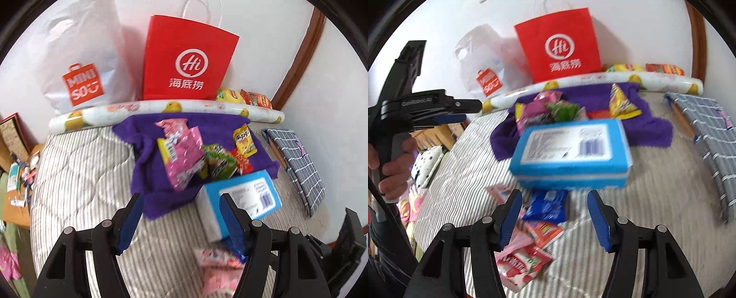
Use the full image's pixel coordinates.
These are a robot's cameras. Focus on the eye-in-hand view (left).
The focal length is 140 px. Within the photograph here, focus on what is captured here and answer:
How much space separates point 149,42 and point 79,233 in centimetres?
34.8

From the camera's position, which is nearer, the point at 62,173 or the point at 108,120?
the point at 62,173

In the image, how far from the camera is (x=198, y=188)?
0.764 feet

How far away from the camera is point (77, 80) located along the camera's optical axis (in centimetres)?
21.4

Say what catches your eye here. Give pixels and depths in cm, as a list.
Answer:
- purple fleece cloth [147,165]: 26.5 cm
- red paper carrier bag [186,60]: 28.6 cm

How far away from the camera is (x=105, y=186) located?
235 millimetres

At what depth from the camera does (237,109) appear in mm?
408

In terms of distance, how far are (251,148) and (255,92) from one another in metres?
0.423

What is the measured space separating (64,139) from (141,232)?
0.293 meters

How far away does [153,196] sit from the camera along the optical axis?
8.12 inches

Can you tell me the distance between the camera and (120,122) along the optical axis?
1.020 ft

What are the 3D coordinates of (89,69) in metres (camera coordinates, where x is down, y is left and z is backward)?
(-0.189, 0.193, -0.205)

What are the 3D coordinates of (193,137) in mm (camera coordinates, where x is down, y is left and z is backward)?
(-41, -24, -275)

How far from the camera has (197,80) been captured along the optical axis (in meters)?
0.345

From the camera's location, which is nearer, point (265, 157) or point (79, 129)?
point (79, 129)

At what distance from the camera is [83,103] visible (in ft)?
0.848

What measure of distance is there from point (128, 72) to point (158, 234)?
0.360 metres
